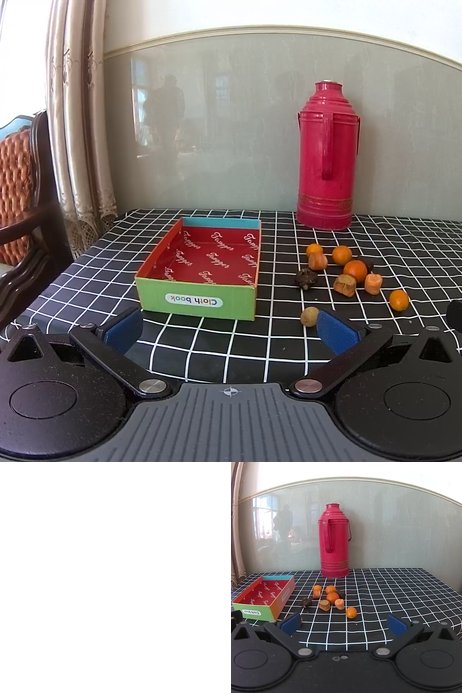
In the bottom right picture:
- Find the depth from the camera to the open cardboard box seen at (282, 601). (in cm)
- Relative to the camera, the open cardboard box seen at (282, 601) sits at a depth of 38.8 cm.
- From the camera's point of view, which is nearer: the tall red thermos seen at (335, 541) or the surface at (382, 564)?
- The tall red thermos seen at (335, 541) and the surface at (382, 564) differ in depth, and the closer of them is the tall red thermos seen at (335, 541).
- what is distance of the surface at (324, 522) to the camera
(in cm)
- Measured from the camera, the surface at (324, 522) is 51.4 cm away.
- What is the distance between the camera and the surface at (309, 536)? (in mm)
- Along the camera's viewing axis, the surface at (309, 536) is 702 mm out.
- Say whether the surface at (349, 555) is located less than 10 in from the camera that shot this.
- No.
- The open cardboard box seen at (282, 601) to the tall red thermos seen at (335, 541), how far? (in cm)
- From the open cardboard box seen at (282, 601) to the tall red thermos seen at (335, 541) it is 33.6 cm.
